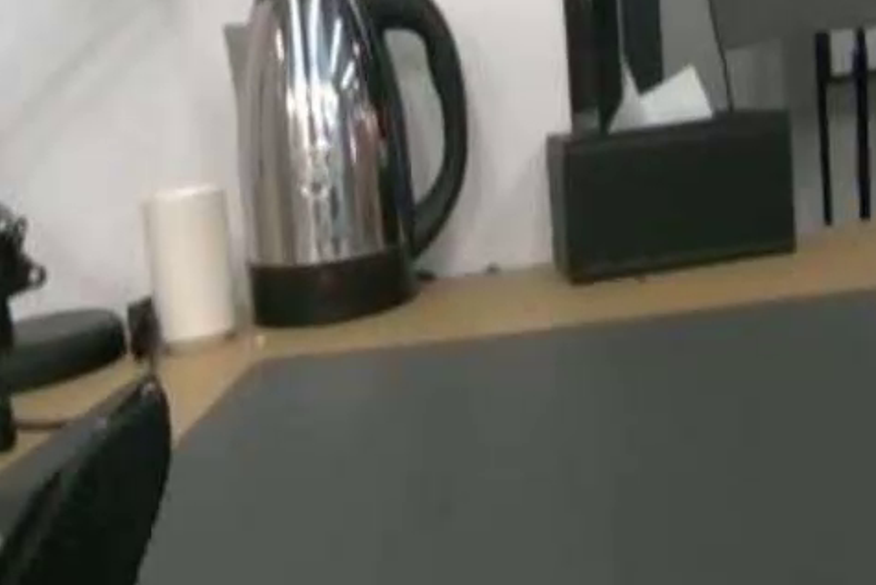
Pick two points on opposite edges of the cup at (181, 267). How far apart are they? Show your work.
Actual size ≈ 6.2 cm
Edge pixels: (149, 271), (228, 262)
Size in the image = √((228 − 149)² + (271 − 262)²) = 80 px
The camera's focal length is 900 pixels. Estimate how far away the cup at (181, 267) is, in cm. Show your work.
Depth = focal length × actual size ÷ size in the image = 900 × 6.2 ÷ 80 = 69.8 cm
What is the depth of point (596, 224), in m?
0.755
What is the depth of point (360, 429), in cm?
46.6
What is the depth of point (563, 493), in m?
0.352
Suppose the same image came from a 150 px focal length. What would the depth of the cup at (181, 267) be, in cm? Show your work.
Depth = focal length × actual size ÷ size in the image = 150 × 6.2 ÷ 80 = 11.6 cm
